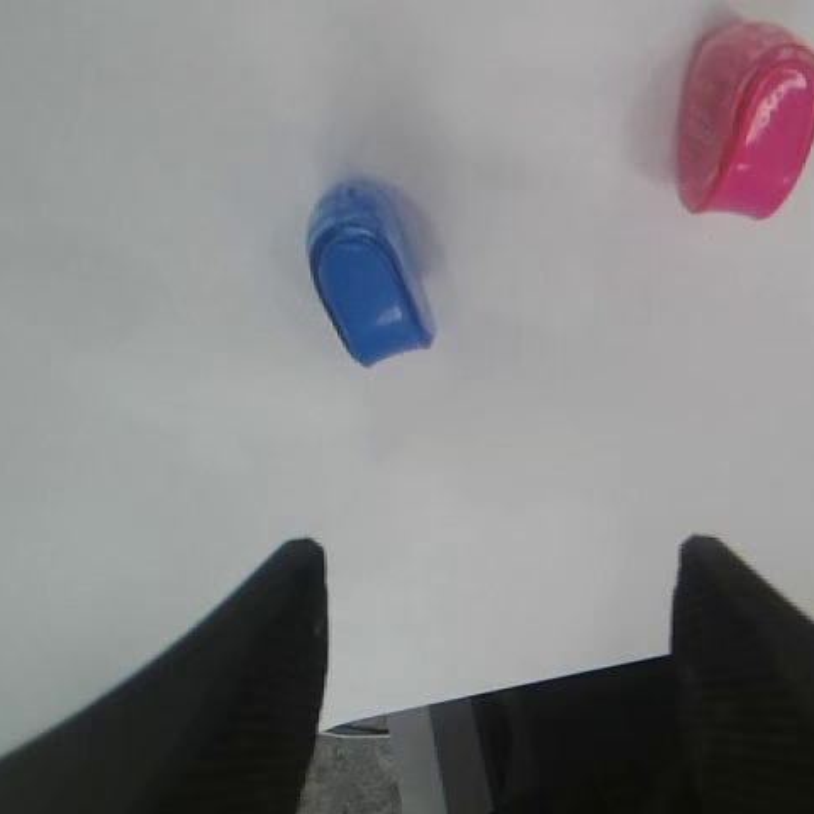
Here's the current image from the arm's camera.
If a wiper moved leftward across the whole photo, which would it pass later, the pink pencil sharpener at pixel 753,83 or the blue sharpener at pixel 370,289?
The blue sharpener
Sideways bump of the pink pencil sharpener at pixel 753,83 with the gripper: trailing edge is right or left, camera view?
Left
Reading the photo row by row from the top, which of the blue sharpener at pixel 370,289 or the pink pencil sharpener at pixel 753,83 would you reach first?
The pink pencil sharpener
